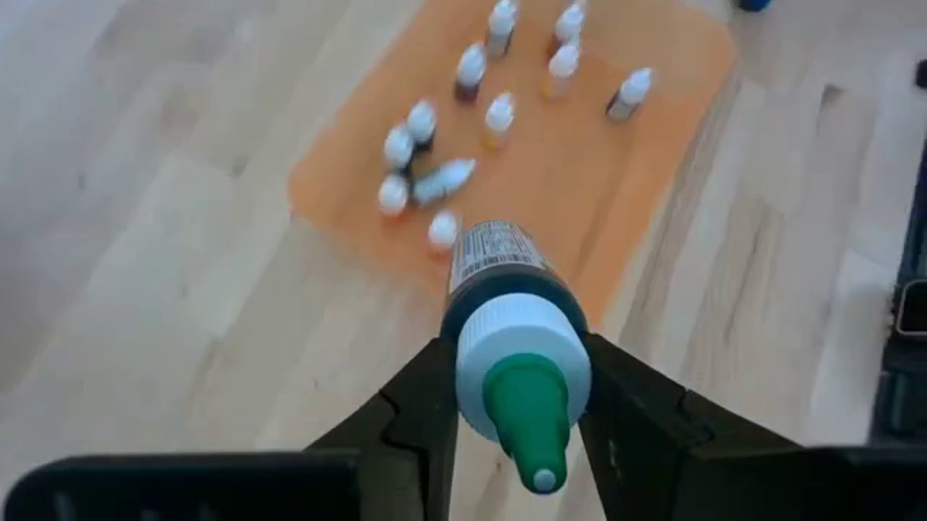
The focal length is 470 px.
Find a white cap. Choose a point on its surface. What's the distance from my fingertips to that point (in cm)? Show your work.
Where the fingertips would meet: at (510, 347), depth ≈ 11.0 cm
White cap: at (471, 67), depth ≈ 31.5 cm
Ahead = object depth − fingertip depth = 31.5 − 11.0 = 20.5 cm
Right of the fingertips ≈ -0.7 cm
Down from the fingertips ≈ -15.3 cm
Straight-line distance = √(ahead² + right² + down²) = √(20.5² + (-0.7)² + (-15.3)²) = 25.6 cm
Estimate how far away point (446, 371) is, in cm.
8.5
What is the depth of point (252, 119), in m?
0.329
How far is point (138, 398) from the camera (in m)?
0.277
